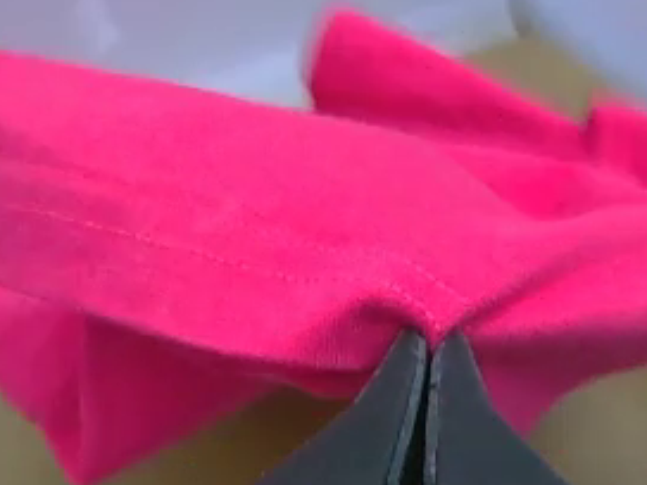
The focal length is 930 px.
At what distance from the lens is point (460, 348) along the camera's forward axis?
0.133 m

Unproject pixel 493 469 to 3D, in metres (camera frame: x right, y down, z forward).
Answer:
(0.016, 0.022, 0.088)

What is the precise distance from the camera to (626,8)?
0.959 meters

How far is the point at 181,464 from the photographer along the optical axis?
1.881 ft

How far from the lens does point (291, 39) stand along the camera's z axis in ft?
2.817

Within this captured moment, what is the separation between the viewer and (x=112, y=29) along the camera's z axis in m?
0.735

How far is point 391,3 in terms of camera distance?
911 mm

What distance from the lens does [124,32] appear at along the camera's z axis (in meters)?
0.742

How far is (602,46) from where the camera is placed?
100.4 centimetres

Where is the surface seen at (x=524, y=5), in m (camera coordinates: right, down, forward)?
(0.231, -0.273, 1.047)

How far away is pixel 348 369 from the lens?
0.152m
